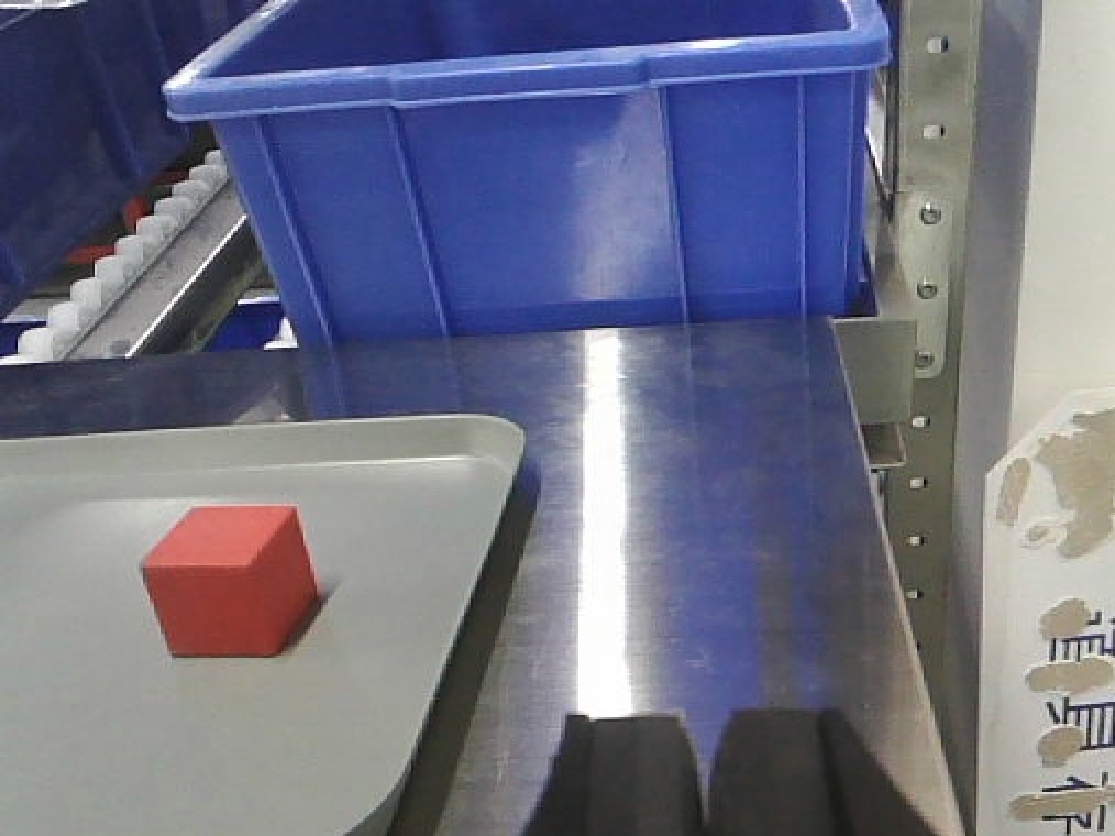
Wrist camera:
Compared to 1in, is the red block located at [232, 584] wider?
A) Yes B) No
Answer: A
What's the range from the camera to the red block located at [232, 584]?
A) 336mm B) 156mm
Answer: A
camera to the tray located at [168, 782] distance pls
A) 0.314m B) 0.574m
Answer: A
